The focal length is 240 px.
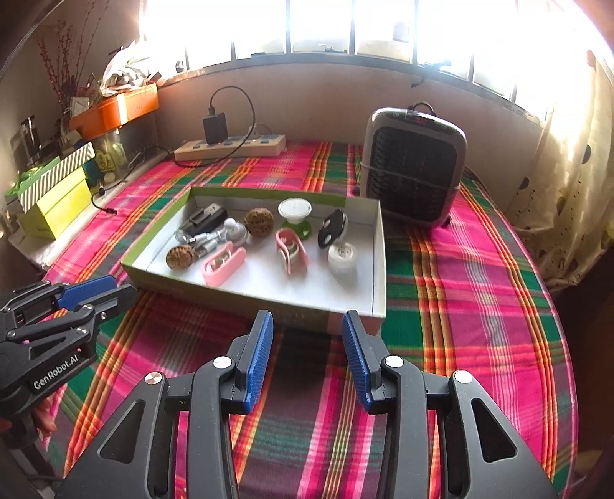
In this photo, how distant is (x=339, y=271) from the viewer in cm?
21.8

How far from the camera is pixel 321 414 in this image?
0.430 feet

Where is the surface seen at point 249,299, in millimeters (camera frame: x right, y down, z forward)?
(-39, 30, 161)

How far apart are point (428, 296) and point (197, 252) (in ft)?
0.762

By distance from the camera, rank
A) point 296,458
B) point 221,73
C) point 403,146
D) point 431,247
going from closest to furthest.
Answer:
point 296,458, point 403,146, point 431,247, point 221,73

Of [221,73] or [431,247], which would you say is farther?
[221,73]

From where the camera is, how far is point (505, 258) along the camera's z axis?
230mm

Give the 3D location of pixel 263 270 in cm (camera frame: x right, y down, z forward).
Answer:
(-4.0, 1.2, 21.9)

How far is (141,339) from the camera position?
0.535 ft

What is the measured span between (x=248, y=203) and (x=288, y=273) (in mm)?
119

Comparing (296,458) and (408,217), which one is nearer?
(296,458)

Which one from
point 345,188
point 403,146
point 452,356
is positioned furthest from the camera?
point 345,188

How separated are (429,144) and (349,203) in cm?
11.0

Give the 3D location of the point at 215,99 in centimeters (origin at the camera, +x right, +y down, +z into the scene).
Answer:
(-22.1, -38.9, 45.6)

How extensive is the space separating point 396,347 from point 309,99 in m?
0.505

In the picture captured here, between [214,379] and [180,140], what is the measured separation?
67.0 cm

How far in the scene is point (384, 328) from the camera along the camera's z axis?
0.176 metres

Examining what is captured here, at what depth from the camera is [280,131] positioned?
0.502 m

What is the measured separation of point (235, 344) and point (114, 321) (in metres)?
0.183

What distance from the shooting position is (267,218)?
0.794 ft

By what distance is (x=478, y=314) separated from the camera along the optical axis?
0.177 meters

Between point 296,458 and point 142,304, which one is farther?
point 142,304

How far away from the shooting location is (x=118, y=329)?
0.548 feet
